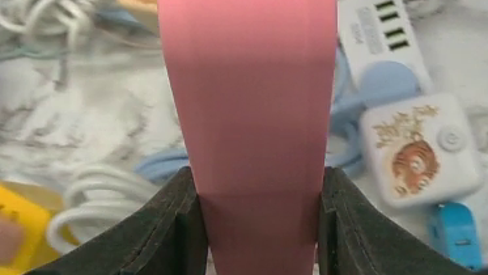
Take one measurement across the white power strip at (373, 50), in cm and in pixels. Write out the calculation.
True span ≈ 4.7 cm
Opposite edges: (348, 60), (413, 36)
Span in pixels = √((413 − 348)² + (60 − 36)²) = 69 px
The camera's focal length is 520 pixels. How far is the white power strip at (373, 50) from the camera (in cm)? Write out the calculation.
Depth = focal length × true span ÷ span in pixels = 520 × 4.7 ÷ 69 = 35.4 cm
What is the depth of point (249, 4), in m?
0.081
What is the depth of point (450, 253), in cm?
25.9
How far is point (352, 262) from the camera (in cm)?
8.1
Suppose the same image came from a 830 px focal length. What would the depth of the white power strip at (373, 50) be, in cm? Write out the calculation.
Depth = focal length × true span ÷ span in pixels = 830 × 4.7 ÷ 69 = 56.5 cm
